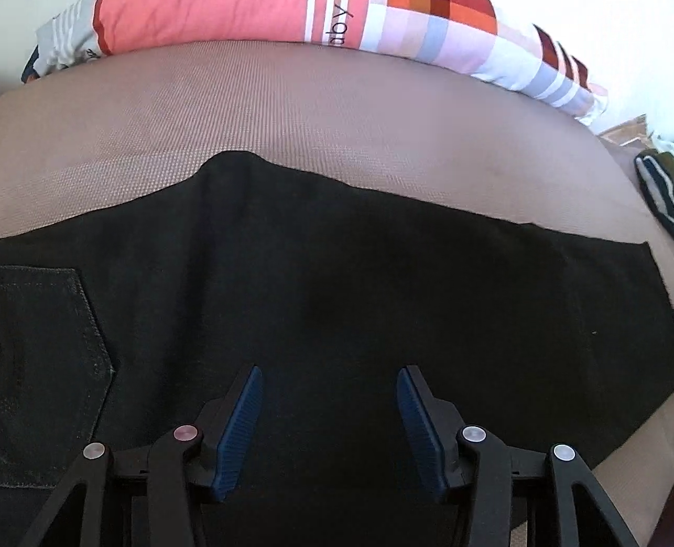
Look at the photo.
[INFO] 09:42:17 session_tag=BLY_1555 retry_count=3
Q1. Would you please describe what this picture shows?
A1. A two-fingered gripper is held over a piece of dark clothing with a stitched pocket, spread on a brownish padded surface with patterned fabric along its far edge.

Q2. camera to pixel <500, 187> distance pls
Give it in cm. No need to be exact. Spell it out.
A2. twenty-six centimetres

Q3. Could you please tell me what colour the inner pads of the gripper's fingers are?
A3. The inner pads of the gripper's fingers are blue.

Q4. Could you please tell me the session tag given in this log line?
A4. It is BLY_1555.

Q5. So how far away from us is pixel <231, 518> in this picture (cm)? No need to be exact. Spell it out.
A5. ten centimetres

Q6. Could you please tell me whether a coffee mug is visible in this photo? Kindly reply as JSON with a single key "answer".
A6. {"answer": "no"}

